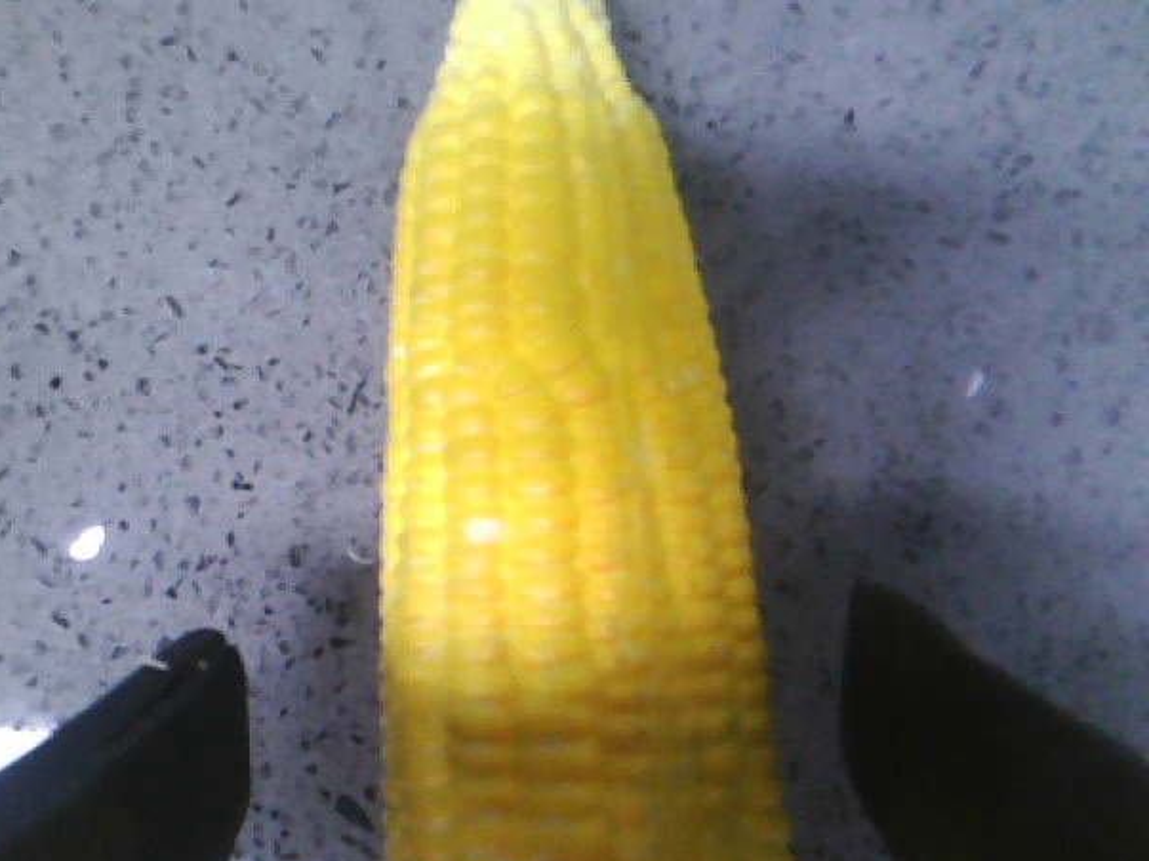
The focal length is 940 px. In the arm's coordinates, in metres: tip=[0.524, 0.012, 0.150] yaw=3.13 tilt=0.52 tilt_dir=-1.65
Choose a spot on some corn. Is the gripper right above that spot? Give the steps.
Corn: pixel (580, 722)
Spot straight below the gripper: (557, 692)
Gap right in the image: about 0.001 m
Gap up in the image: about -0.001 m
Image right, in the arm's axes = (cos(yaw), sin(yaw)) = (cos(3.13), sin(3.13)) = (-1.000, 0.012)
Image up, in the arm's axes = (-sin(yaw), cos(yaw)) = (-0.012, -1.000)
Move = gap right * image right + gap up * image up = 0.001 * (-1.000, 0.012) + (-0.001) * (-0.012, -1.000) = (-0.001, 0.001) m
Target = tip + move = (0.524, 0.012) + (-0.001, 0.001) = (0.523, 0.013) m
Distance to move = sqrt((-0.001)^2 + 0.001^2) = 0.001 m
Lined up (within 0.02 m)? 0.001 < 0.02, so yes
